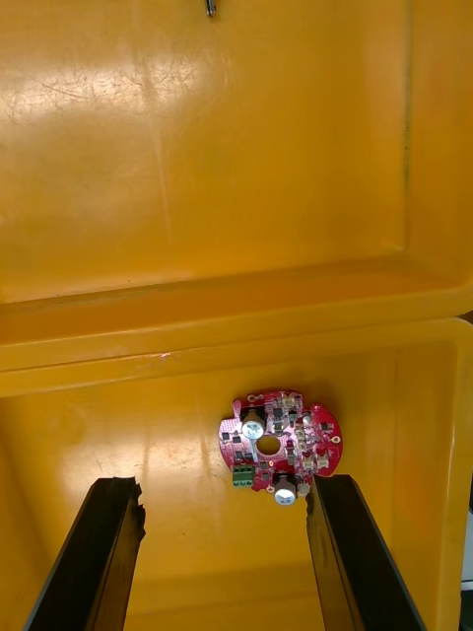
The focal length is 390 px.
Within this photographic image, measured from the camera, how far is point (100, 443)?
293 mm

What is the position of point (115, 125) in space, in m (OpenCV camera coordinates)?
(-0.066, -0.106, 0.226)

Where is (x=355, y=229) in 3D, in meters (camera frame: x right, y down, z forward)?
(0.083, -0.049, 0.250)

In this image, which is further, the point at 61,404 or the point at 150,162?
the point at 61,404

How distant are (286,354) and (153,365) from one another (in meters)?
0.071

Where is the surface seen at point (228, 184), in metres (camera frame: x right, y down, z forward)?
(0.000, -0.074, 0.239)

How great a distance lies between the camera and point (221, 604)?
0.348m

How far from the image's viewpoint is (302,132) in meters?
0.230

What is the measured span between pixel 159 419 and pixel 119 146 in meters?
0.190

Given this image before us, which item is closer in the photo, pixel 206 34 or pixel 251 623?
pixel 206 34

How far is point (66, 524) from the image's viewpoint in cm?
31.8

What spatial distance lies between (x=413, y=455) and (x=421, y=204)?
0.571 ft

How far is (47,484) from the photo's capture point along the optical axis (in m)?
0.305

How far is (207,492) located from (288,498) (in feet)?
0.218

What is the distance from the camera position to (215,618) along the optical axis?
343 millimetres

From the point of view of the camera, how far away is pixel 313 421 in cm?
27.9

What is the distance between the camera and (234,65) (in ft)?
0.715

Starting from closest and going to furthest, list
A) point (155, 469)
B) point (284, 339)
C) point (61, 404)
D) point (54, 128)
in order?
1. point (284, 339)
2. point (54, 128)
3. point (61, 404)
4. point (155, 469)

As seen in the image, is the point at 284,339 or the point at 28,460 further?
the point at 28,460

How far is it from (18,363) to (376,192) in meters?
0.233

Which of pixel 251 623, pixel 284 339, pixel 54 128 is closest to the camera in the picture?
pixel 284 339

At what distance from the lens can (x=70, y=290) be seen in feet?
0.839

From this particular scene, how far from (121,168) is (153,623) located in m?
0.387
